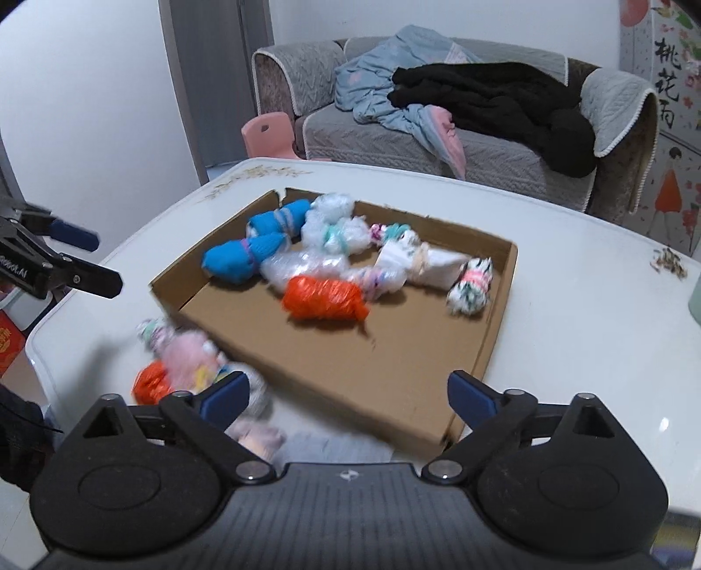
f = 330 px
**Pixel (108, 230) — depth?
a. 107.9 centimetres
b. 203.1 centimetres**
a

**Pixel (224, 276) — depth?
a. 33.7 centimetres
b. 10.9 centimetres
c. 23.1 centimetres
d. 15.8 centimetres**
a

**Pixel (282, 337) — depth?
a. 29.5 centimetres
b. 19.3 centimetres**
a

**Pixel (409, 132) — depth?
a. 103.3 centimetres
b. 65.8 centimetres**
a

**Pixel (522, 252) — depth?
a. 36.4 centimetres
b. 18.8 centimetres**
a

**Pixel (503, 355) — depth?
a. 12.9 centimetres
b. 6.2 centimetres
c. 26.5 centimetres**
c

